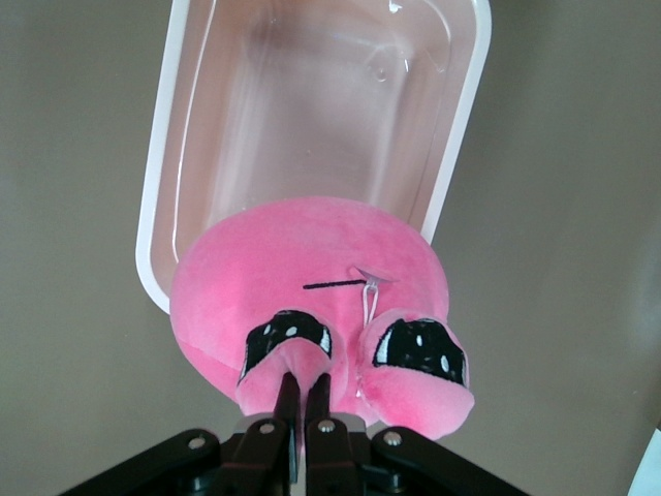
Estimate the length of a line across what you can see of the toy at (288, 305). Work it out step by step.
Real span ≈ 14.9 cm
Endpoints: (171, 290), (447, 326)
Span in the image = √((447 - 171)² + (326 - 290)²) = 278 px
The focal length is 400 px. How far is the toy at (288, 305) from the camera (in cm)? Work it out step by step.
Depth = focal length × real span / span in the image = 400 × 14.9 / 278 = 21.4 cm
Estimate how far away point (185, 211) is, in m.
0.388
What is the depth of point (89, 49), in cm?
40.7
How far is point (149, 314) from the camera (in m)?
0.480
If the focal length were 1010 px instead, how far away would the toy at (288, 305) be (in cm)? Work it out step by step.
Depth = focal length × real span / span in the image = 1010 × 14.9 / 278 = 54.1 cm
